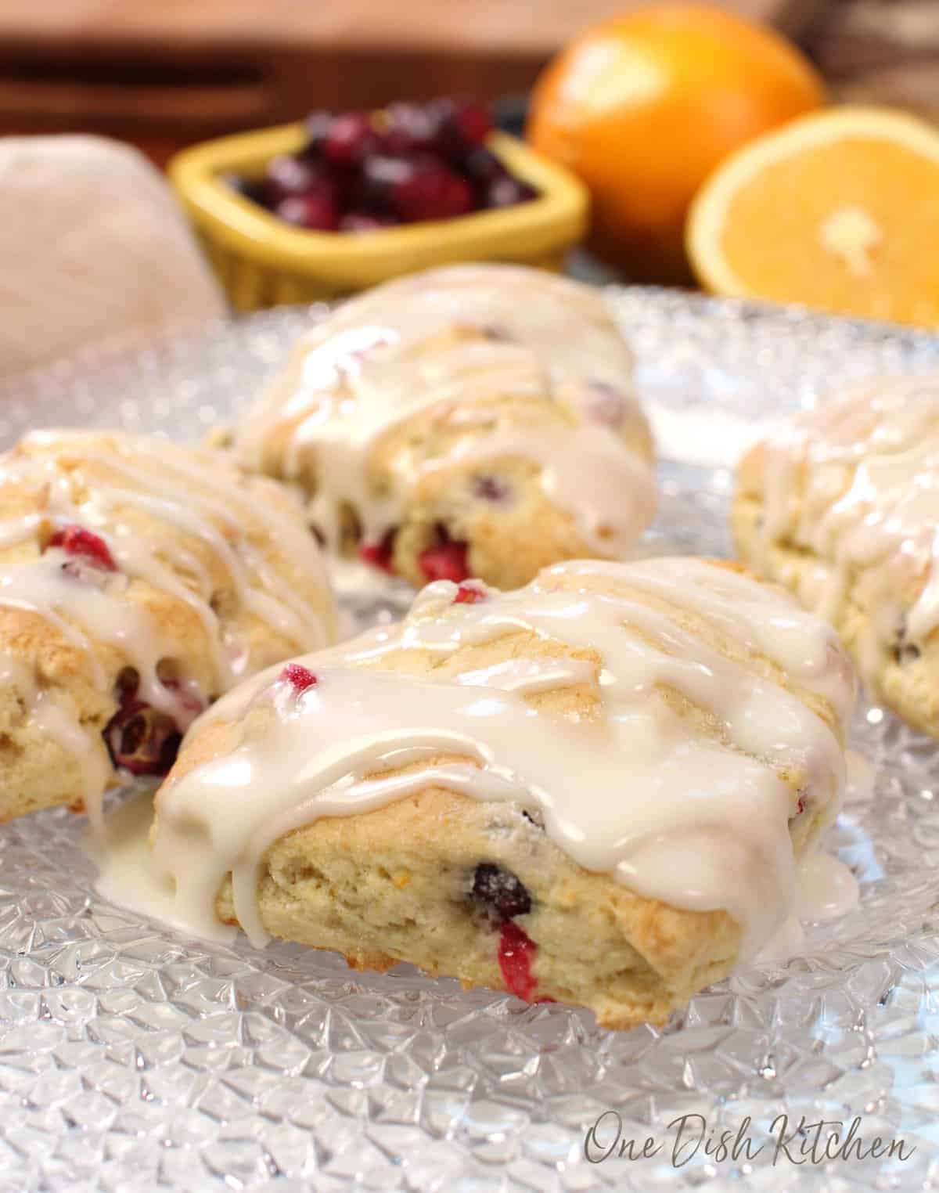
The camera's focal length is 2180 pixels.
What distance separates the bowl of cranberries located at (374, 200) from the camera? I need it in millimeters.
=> About 517 mm
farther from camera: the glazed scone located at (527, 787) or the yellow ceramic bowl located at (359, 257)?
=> The yellow ceramic bowl
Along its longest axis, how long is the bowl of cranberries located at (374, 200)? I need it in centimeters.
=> About 9.3 cm
